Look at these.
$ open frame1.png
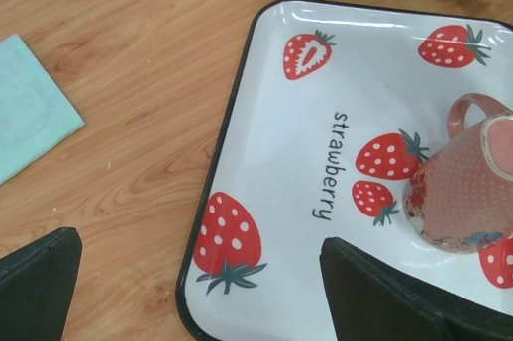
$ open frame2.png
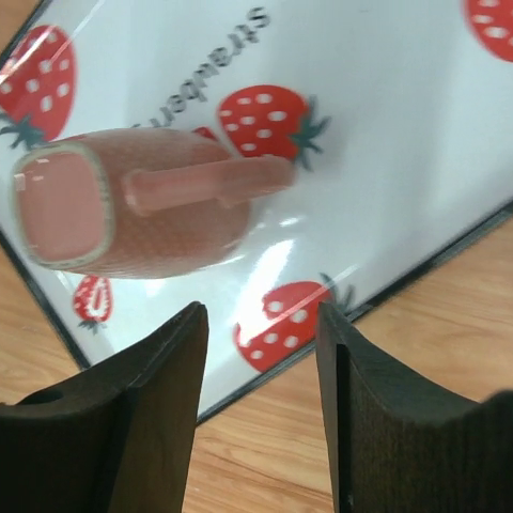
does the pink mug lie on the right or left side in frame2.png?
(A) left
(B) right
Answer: (A)
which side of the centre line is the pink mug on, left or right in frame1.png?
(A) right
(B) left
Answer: (A)
